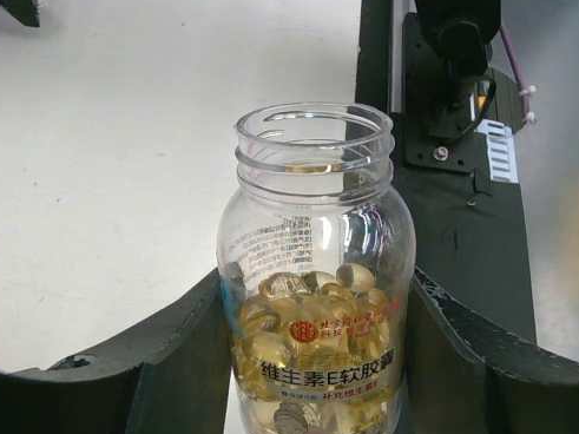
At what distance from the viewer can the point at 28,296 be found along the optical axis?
0.35 m

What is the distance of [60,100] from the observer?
0.42 m

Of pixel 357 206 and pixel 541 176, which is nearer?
pixel 357 206

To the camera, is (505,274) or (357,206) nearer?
(357,206)

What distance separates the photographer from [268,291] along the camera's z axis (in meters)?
0.11

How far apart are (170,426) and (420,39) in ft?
1.60

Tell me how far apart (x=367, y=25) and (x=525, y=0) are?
0.21 metres

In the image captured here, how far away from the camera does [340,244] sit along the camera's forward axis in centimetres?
10.5

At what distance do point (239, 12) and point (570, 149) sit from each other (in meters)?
0.37

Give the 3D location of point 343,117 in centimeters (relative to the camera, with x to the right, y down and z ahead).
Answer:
(1.4, -2.5, 11.7)

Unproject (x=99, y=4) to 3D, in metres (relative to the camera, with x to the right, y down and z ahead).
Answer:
(-0.188, -0.211, 0.474)

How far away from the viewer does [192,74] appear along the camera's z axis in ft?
1.47

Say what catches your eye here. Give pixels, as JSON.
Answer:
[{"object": "small clear bottle", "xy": [314, 273]}]

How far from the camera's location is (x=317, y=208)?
0.10m

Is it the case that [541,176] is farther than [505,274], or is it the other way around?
[541,176]

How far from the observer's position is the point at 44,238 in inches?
14.61

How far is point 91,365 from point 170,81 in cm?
40.6

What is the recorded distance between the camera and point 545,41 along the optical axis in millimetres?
521
